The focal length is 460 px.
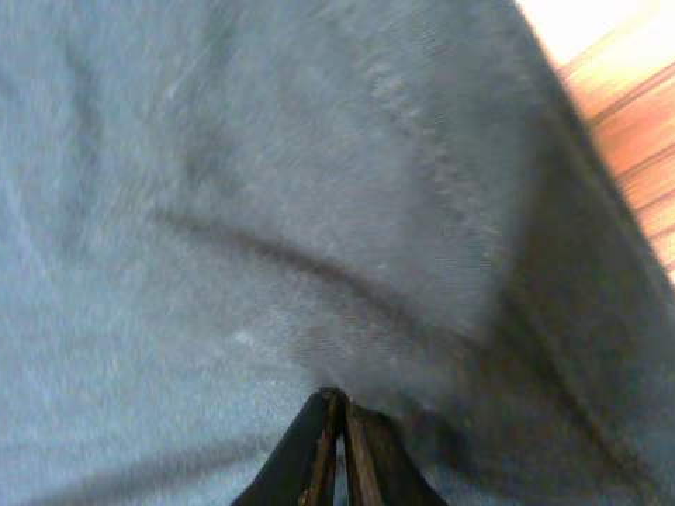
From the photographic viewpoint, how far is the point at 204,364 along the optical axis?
0.352 ft

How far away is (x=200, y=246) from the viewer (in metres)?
0.10

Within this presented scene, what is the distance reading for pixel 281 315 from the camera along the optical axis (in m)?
0.10

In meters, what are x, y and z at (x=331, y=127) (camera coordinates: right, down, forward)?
(-0.001, -0.023, 0.084)

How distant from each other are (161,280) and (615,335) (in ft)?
0.30

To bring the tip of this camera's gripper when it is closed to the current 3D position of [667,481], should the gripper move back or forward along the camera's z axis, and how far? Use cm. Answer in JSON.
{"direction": "back", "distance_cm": 1.8}

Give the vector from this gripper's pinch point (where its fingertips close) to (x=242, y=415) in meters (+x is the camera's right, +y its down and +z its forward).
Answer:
(-0.023, 0.003, 0.011)

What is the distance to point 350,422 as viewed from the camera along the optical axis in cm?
7.7

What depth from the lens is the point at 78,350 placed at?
12.1cm

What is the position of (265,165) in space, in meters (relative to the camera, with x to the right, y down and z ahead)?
(-0.014, -0.017, 0.090)

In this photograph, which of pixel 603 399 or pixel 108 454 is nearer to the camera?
pixel 603 399

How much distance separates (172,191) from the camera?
9.8 cm

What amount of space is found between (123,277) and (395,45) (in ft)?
0.26

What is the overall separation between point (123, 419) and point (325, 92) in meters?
0.10

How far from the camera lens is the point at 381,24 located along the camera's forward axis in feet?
0.25

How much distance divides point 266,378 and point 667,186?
8.3 cm

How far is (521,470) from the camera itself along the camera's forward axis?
0.09m

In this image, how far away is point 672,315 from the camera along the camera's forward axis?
0.07 metres

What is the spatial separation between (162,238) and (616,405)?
0.10 meters

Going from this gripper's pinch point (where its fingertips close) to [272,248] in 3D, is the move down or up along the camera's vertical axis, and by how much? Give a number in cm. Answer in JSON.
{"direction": "up", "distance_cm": 3.5}

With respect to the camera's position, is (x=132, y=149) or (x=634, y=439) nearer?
(x=634, y=439)

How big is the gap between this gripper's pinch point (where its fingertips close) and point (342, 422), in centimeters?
0.6

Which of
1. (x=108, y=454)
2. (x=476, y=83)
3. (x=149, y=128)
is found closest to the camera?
(x=476, y=83)

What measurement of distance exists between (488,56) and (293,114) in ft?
0.12

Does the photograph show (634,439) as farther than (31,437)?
No

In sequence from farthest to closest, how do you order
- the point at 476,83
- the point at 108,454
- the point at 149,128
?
1. the point at 108,454
2. the point at 149,128
3. the point at 476,83

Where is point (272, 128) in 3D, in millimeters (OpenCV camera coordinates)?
(-13, -24, 88)
